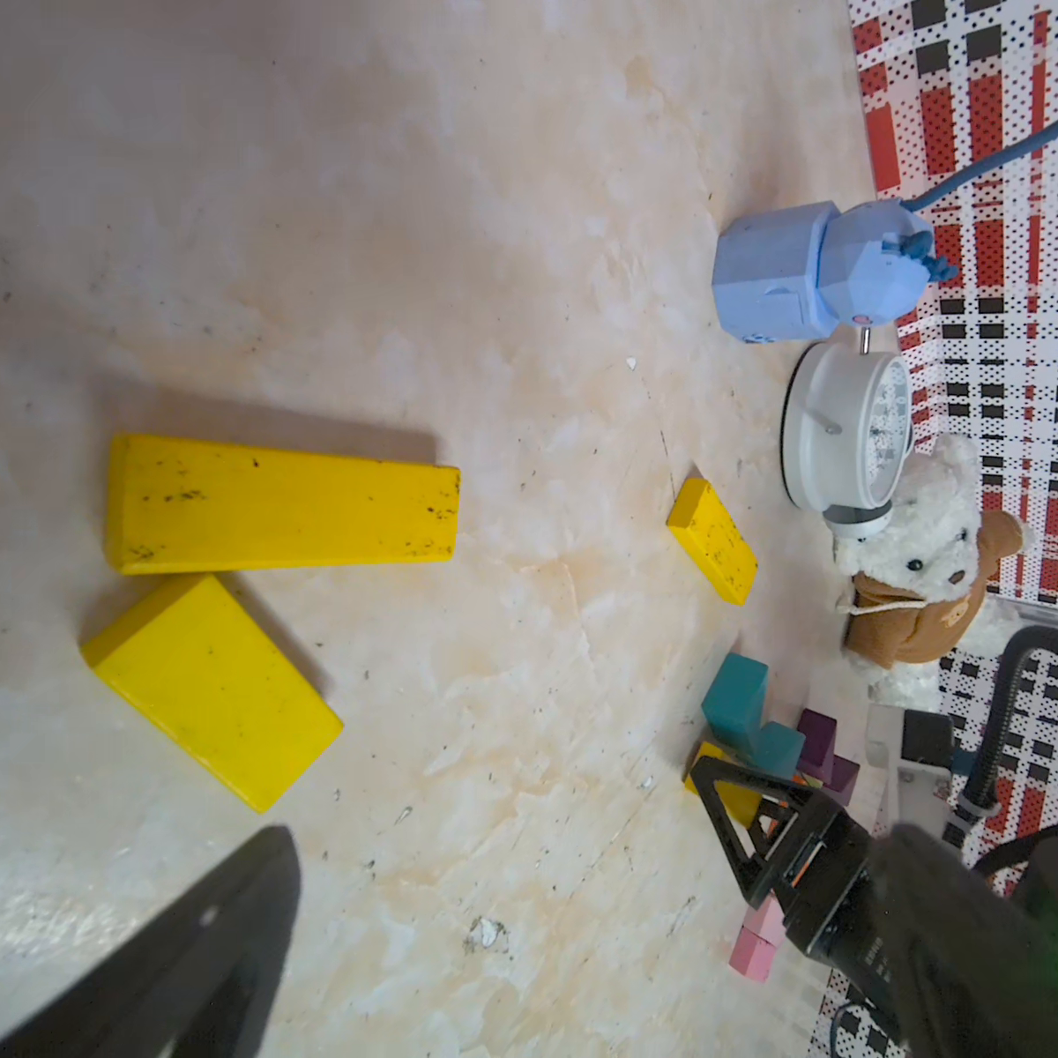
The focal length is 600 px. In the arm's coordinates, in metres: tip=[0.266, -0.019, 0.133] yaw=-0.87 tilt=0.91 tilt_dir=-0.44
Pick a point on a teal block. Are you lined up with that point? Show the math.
Teal block: pixel (731, 707)
Spot straight below the gripper: (287, 683)
Offset right in the picture ≈ 0.264 m
Offset up in the picture ≈ -0.095 m
Picture right, in the arm's axes = (cos(yaw), sin(yaw)) = (cos(-0.87), sin(-0.87)) = (0.645, -0.764)
Picture up, in the arm's axes = (-sin(yaw), cos(yaw)) = (0.764, 0.645)
Move = offset right · picture right + offset up · picture up = 0.264 · (0.645, -0.764) + (-0.095) · (0.764, 0.645) = (0.098, -0.263) m
Target = tip + move = (0.266, -0.019) + (0.098, -0.263) = (0.364, -0.282) m
Distance to move = √(0.098² + (-0.263)²) = 0.281 m
Lined up (within 0.02 m)? 0.281 ≥ 0.02, so no
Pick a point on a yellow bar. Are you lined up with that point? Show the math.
Yellow bar: pixel (208, 504)
Spot straight below the gripper: (287, 683)
Offset right in the picture ≈ -0.016 m
Offset up in the picture ≈ 0.048 m
Picture right, in the arm's axes = (cos(yaw), sin(yaw)) = (cos(-0.87), sin(-0.87)) = (0.645, -0.764)
Picture up, in the arm's axes = (-sin(yaw), cos(yaw)) = (0.764, 0.645)
Move = offset right · picture right + offset up · picture up = -0.016 · (0.645, -0.764) + 0.048 · (0.764, 0.645) = (0.026, 0.043) m
Target = tip + move = (0.266, -0.019) + (0.026, 0.043) = (0.292, 0.024) m
Distance to move = √(0.026² + 0.043²) = 0.050 m
Lined up (within 0.02 m)? 0.050 ≥ 0.02, so no
